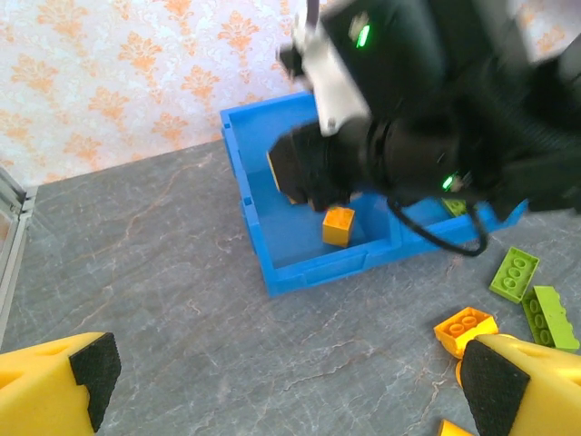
Should the gripper head right in the camera's view if it wants to get sideways closer to the green brick at (x=513, y=277)?
[A] no [B] yes
B
Would rotating the camera to the left push the green brick at (x=513, y=277) further from the centre of view?
[A] no [B] yes
B
